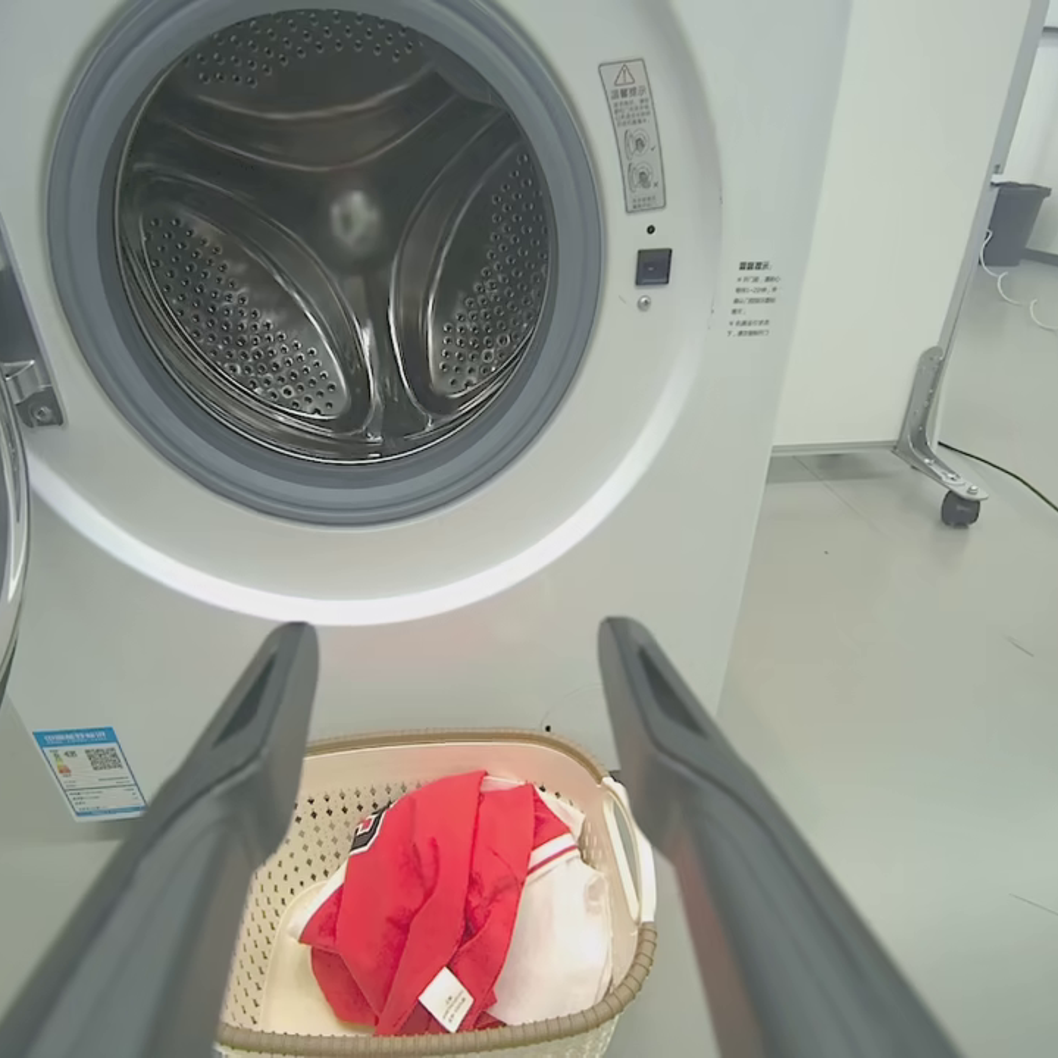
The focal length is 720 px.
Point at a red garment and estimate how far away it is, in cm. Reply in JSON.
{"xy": [416, 920], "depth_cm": 42.8}
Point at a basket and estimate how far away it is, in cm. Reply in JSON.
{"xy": [357, 769], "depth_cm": 51.7}
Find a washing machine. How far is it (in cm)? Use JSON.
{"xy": [272, 291], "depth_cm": 71.0}
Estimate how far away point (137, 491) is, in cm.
46.7
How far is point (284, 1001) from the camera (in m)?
0.468
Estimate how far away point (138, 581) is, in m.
0.478
